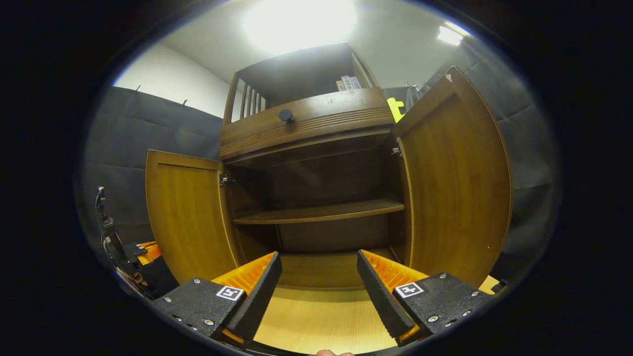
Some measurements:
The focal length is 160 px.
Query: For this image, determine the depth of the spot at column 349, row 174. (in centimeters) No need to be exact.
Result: About 60 centimeters.
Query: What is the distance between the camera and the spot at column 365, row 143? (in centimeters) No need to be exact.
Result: That's 40 centimeters.
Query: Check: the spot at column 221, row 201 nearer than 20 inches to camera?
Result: Yep.
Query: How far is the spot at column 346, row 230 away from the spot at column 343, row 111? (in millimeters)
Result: I get 489 millimeters.
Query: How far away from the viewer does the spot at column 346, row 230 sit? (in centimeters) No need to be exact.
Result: The spot at column 346, row 230 sits about 60 centimeters away.
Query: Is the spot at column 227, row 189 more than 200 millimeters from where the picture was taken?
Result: Yep.
